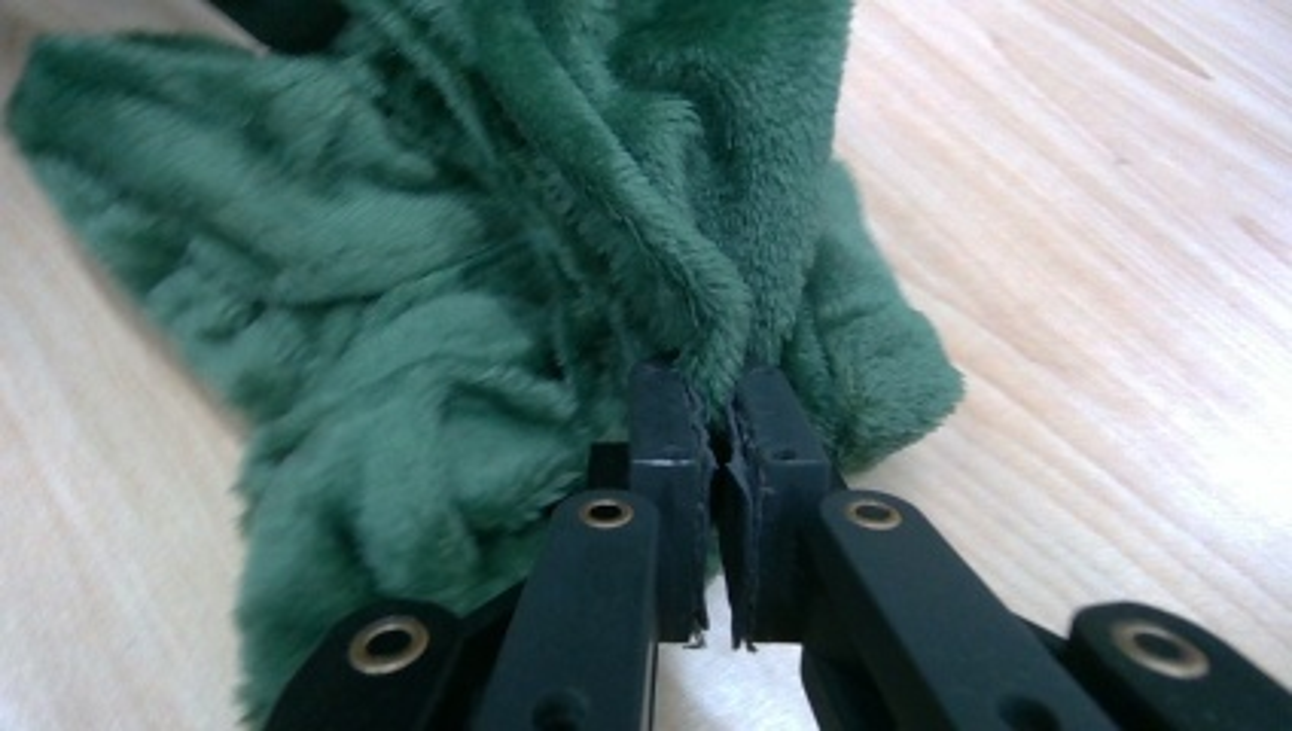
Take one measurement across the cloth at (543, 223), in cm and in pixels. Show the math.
True size: about 11.5 cm
Opposite edges: (189, 366), (837, 106)
Size in pixels = sqrt((837 - 189)^2 + (366 - 106)^2) = 698 px
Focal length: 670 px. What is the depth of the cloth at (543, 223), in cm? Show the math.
Depth = focal length * true size / size in pixels = 670 * 11.5 / 698 = 11.0 cm
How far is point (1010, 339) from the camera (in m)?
0.16
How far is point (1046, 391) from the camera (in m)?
0.15
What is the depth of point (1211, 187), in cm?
19.6
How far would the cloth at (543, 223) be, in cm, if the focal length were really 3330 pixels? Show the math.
Depth = focal length * true size / size in pixels = 3330 * 11.5 / 698 = 54.9 cm
